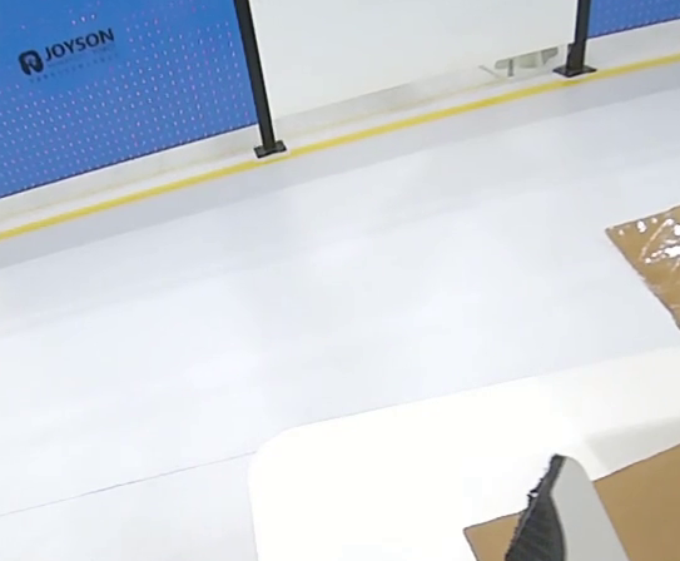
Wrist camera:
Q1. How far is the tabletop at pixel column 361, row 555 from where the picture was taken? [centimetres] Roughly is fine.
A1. 38 centimetres.

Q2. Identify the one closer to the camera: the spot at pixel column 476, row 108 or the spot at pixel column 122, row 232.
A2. The spot at pixel column 122, row 232.

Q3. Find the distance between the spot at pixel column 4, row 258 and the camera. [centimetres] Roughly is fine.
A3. 253 centimetres.

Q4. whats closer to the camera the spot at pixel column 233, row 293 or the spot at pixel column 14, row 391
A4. The spot at pixel column 14, row 391.

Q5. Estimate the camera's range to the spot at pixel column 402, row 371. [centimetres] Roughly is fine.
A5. 164 centimetres.

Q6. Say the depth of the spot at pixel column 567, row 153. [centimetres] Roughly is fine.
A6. 258 centimetres.

